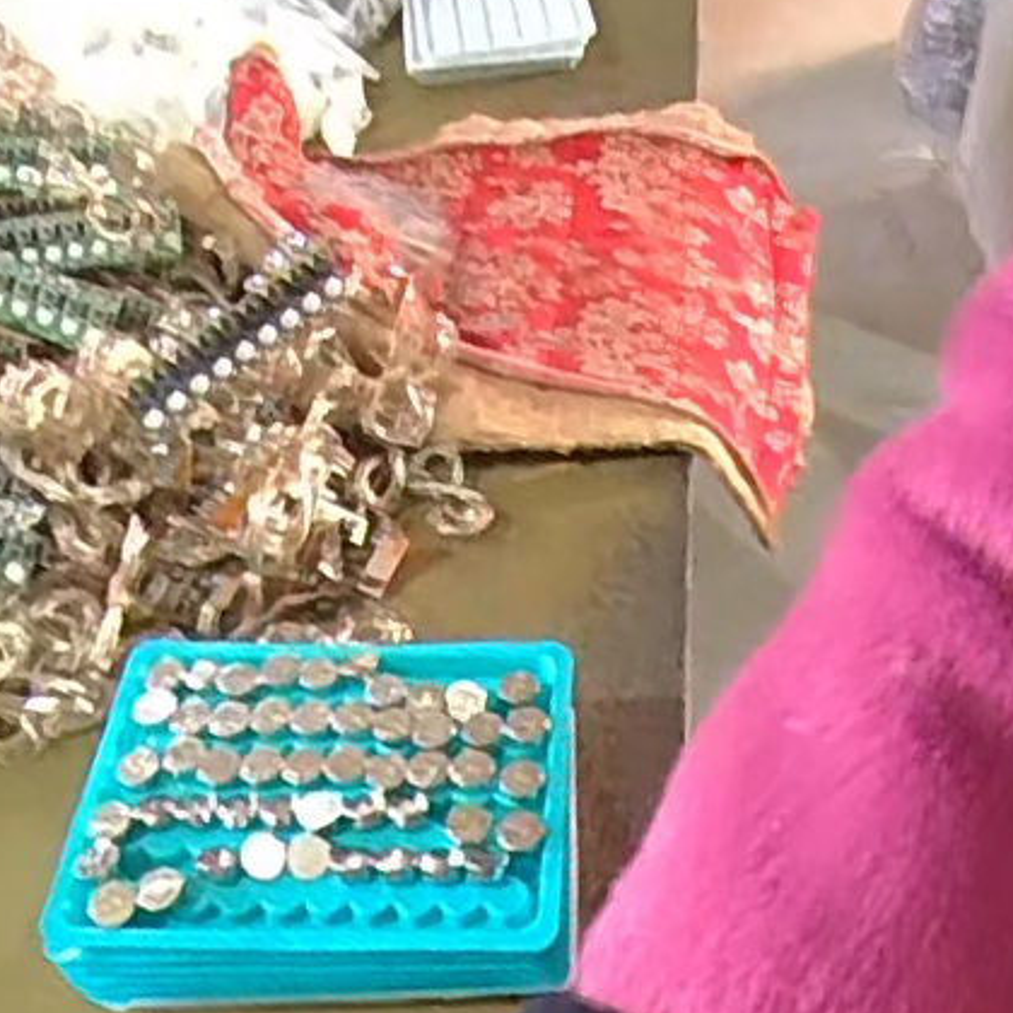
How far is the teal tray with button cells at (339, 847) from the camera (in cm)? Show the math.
Edge pixels: (69, 823), (576, 823)
Real span ≈ 14.5 cm
Apparent span = 576 - 69 = 507 px
Focal length ≈ 1380 px
Depth = focal length · real span / apparent span = 1380 · 14.5 / 507 = 39.5 cm
